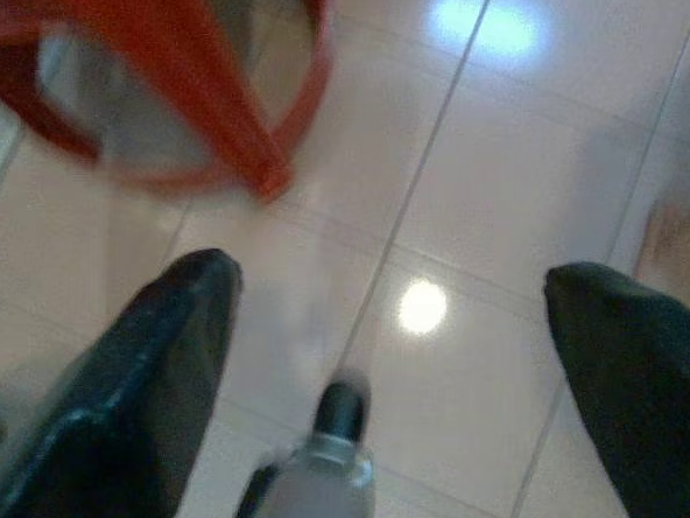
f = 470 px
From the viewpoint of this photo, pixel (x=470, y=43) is 68.9 cm away.
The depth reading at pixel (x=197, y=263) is 8.2 cm.
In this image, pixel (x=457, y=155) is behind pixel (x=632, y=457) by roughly 60.0 cm.
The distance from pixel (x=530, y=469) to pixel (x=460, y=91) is 52.8 cm.
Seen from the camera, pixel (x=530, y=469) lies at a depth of 61.7 cm.
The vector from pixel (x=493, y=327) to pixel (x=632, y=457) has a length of 59.8 cm.
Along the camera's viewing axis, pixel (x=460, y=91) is 68.2 cm out.
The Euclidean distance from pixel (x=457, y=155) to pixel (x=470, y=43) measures 17.3 cm.
